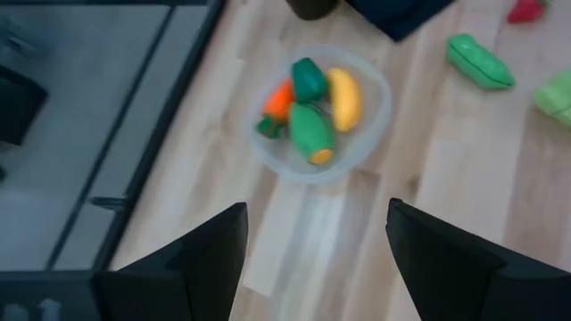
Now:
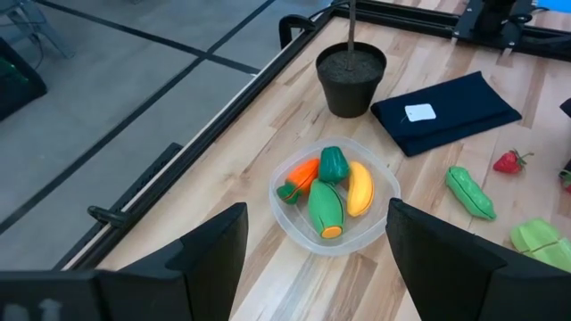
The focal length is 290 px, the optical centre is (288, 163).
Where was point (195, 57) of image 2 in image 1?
[167, 8]
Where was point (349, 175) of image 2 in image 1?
[328, 86]
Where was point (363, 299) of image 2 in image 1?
[372, 215]
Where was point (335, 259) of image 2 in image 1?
[333, 182]
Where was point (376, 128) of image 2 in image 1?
[354, 20]
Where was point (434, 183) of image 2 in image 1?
[432, 64]
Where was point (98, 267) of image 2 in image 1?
[119, 249]
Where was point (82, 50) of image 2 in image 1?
[59, 40]
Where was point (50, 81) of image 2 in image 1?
[45, 83]
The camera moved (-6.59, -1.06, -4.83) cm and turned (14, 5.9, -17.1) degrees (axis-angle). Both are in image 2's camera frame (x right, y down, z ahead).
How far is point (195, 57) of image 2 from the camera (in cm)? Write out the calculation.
Match in image 1: (167, 8)
Lens distortion: small
With the camera's turn undone = (167, 8) rotated by (-14, -5.9, 17.1) degrees = (184, 55)
Shift in x = 184 − 195 = -11 px
Pixels from centre = 184 − 288 = -104 px
Depth = (focal length × move right − pixels from centre × move ahead) / shift = (290 × (-6.59) − (-104) × (-4.83)) / (-11) = (-1911.1 − 502.32) / (-11) = -2413.42 / (-11) = 219.4 cm
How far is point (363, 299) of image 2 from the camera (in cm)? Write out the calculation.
Match in image 1: (372, 215)
Lens distortion: small
With the camera's turn undone = (372, 215) rotated by (-14, -5.9, 17.1) degrees = (316, 310)
Shift in x = 316 − 363 = -47 px
Pixels from centre = 316 − 288 = 28 px
Depth = (focal length × move right − pixels from centre × move ahead) / shift = (290 × (-6.59) − 28 × (-4.83)) / (-47) = (-1911.1 − (-135.24)) / (-47) = -1775.86 / (-47) = 37.8 cm
